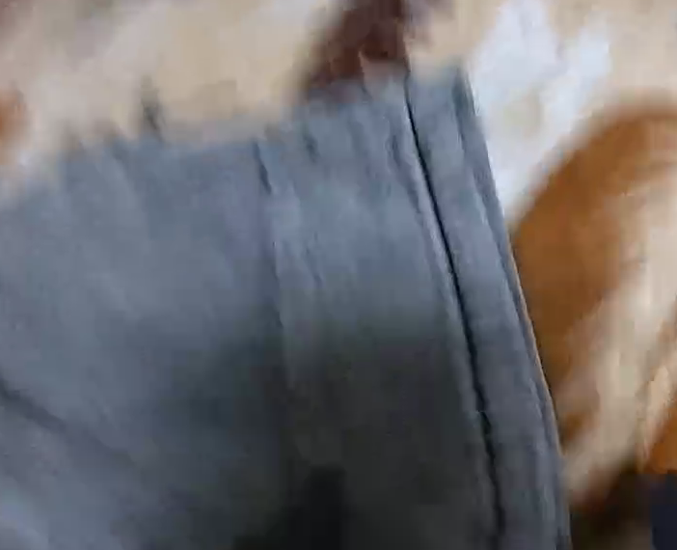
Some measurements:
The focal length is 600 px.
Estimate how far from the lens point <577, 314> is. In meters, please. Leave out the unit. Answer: 0.146
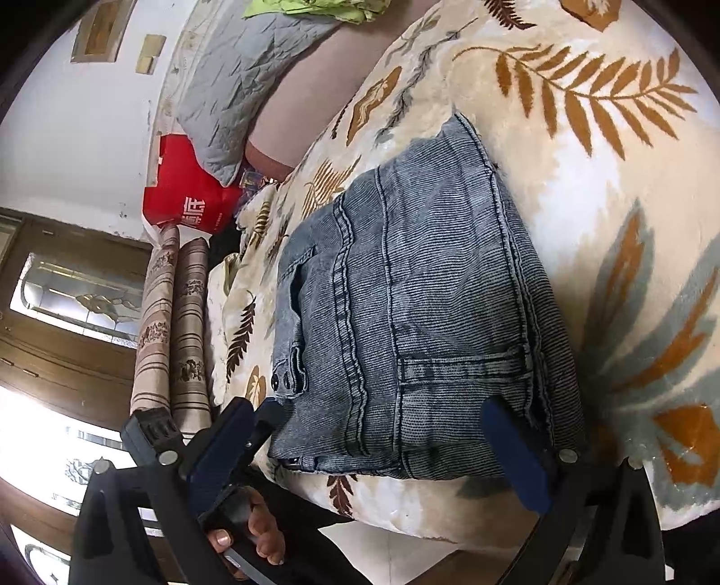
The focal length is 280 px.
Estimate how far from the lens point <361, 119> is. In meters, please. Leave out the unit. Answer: 0.340
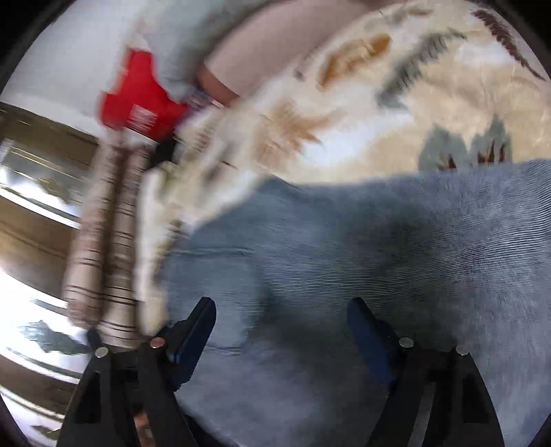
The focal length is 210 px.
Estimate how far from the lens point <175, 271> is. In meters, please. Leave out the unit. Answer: 0.267
